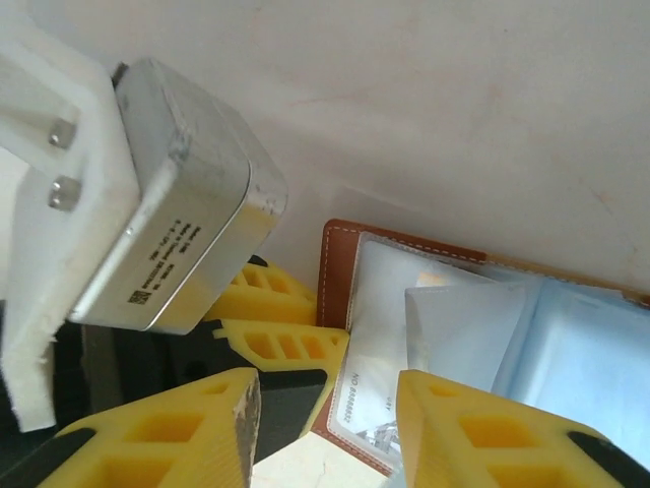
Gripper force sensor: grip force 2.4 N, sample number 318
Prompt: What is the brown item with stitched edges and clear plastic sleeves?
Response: A wallet or card holder

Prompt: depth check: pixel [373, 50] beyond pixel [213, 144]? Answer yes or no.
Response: yes

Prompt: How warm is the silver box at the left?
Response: The photo can't show how warm the box is.

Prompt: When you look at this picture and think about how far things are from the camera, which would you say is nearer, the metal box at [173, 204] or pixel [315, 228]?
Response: the metal box at [173, 204]

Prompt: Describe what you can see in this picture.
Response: Two yellow gripper fingers reach in from the bottom edge, near an open brown holder with clear plastic sleeves. At the left, a silver box with printed text is next to a white bracket with screws, and more yellow and black parts sit below it. A plain pale surface fills the upper part of the view.

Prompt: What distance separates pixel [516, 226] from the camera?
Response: roughly 13.0 cm

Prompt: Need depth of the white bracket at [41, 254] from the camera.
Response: roughly 6.9 cm

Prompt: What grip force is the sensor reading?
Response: 2.4 N

